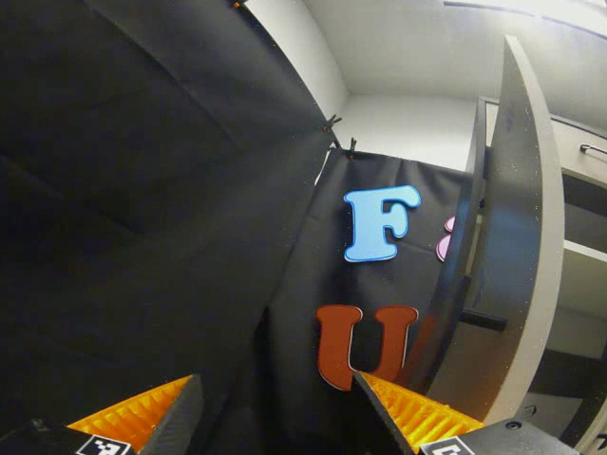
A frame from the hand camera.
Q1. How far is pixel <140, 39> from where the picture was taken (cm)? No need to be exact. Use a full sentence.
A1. As far as I can tell, pixel <140, 39> is 43 cm from the camera.

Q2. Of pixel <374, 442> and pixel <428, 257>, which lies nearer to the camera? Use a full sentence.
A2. Of pixel <374, 442> and pixel <428, 257>, the lower depth value goes to pixel <374, 442>.

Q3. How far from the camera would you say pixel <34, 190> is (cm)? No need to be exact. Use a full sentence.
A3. From the viewpoint of this photo, pixel <34, 190> is 39 cm away.

